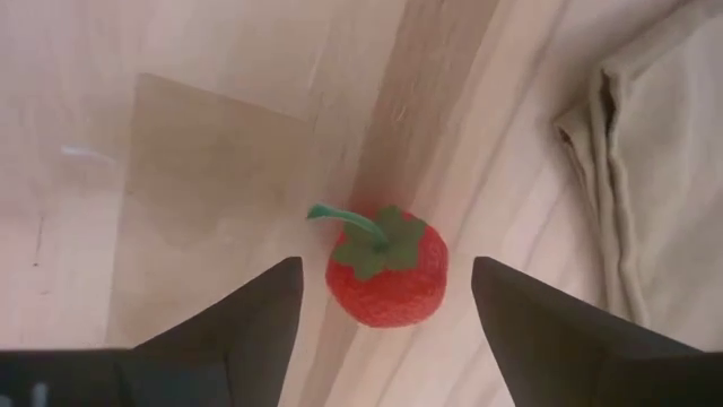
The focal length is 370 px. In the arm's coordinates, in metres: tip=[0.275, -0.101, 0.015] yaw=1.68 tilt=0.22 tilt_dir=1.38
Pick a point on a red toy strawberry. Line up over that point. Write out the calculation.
Red toy strawberry: at (388, 261)
Going straight down, the gripper lands at: (394, 268)
Gap right in the image ≈ -0.003 m
Gap up in the image ≈ 0.003 m
Image right, in the arm's axes = (cos(yaw), sin(yaw)) = (cos(1.68), sin(1.68)) = (-0.109, 0.994)
Image up, in the arm's axes = (-sin(yaw), cos(yaw)) = (-0.994, -0.109)
Move = gap right · image right + gap up · image up = -0.003 · (-0.109, 0.994) + 0.003 · (-0.994, -0.109) = (-0.003, -0.003) m
Goal = tip + move = (0.275, -0.101) + (-0.003, -0.003) = (0.272, -0.104) m
Distance to move = √((-0.003)² + (-0.003)²) = 0.004 m
Lined up before the move (within 0.02 m)? 0.004 < 0.02, so yes
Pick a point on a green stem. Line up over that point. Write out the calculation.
Green stem: at (340, 214)
Going straight down, the gripper lands at: (394, 268)
Gap right in the image ≈ -0.015 m
Gap up in the image ≈ 0.017 m
Image right, in the arm's axes = (cos(yaw), sin(yaw)) = (cos(1.68), sin(1.68)) = (-0.109, 0.994)
Image up, in the arm's axes = (-sin(yaw), cos(yaw)) = (-0.994, -0.109)
Move = gap right · image right + gap up · image up = -0.015 · (-0.109, 0.994) + 0.017 · (-0.994, -0.109) = (-0.015, -0.017) m
Goal = tip + move = (0.275, -0.101) + (-0.015, -0.017) = (0.260, -0.118) m
Distance to move = √((-0.015)² + (-0.017)²) = 0.023 m
Lined up before the move (within 0.02 m)? 0.023 ≥ 0.02, so no
